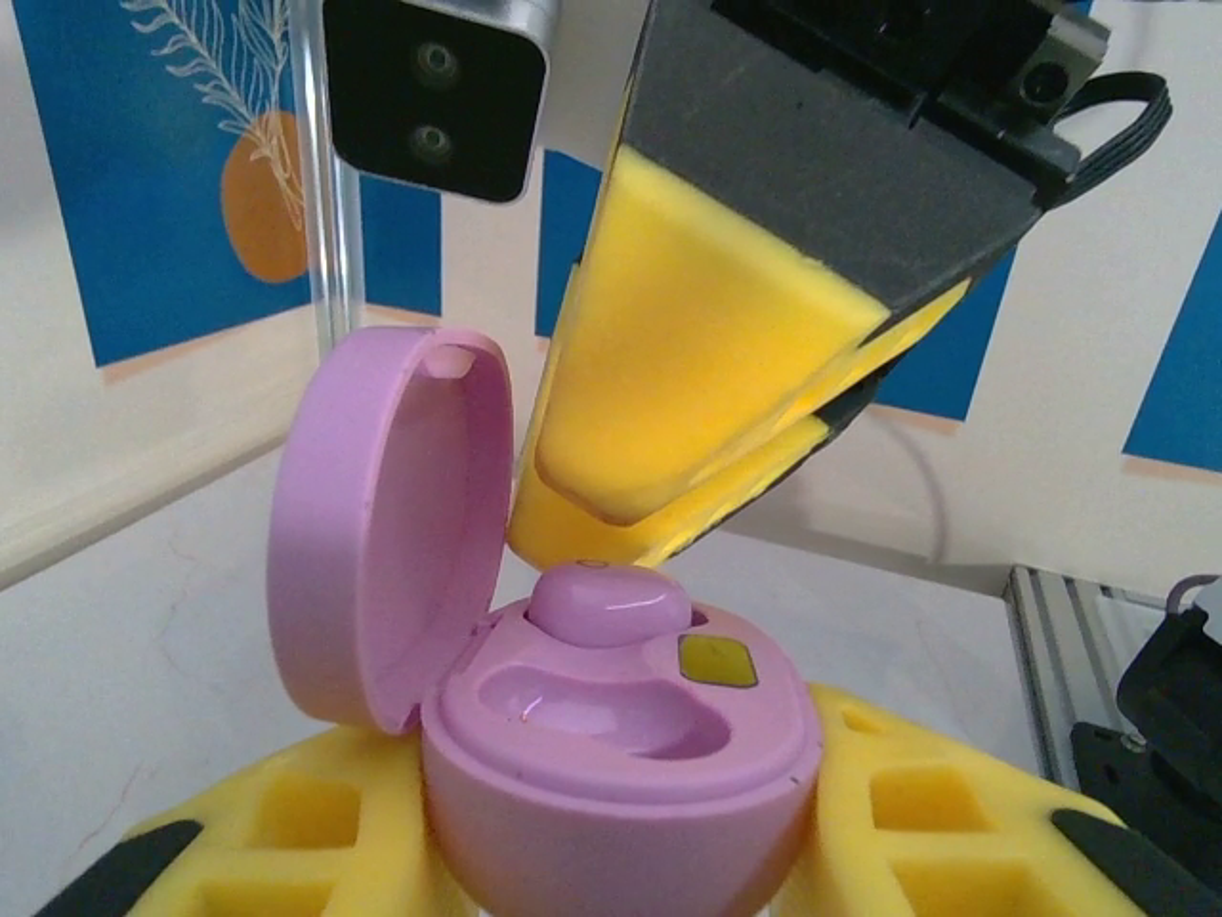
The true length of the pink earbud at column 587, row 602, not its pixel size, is 2.0 centimeters.
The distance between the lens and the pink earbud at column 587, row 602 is 8.8 centimeters.
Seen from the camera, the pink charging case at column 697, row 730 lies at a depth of 7.2 centimeters.
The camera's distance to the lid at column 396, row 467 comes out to 8.1 centimeters.
